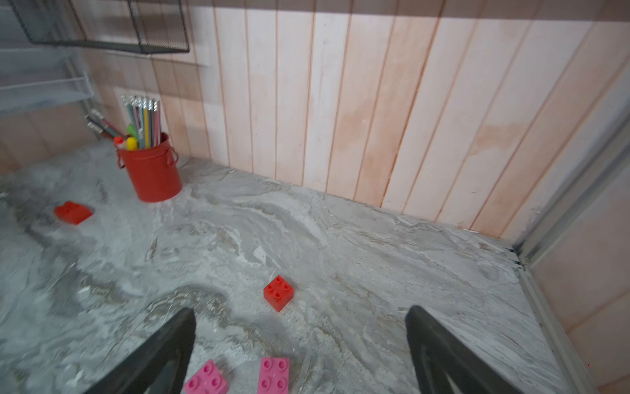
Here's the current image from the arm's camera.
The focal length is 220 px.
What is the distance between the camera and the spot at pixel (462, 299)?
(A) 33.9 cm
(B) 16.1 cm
(A)

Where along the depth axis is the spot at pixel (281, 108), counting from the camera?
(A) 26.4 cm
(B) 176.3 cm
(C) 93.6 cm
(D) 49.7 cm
(D)

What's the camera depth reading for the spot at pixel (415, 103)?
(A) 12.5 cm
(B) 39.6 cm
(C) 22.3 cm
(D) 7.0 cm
(B)

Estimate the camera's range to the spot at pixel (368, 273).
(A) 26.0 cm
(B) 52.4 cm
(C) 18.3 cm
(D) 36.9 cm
(D)

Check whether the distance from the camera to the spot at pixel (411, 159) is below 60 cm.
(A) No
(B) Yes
(B)

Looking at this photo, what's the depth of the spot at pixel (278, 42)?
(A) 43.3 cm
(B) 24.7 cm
(A)

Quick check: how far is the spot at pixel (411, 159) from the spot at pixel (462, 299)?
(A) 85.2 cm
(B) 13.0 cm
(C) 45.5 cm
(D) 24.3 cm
(D)

